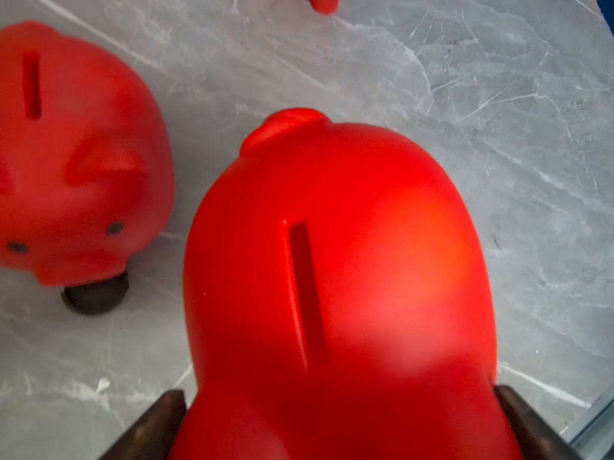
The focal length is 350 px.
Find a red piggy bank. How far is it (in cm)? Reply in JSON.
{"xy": [336, 279], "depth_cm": 8.0}
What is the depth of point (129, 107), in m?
0.175
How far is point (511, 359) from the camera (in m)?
0.323
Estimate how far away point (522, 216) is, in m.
0.371
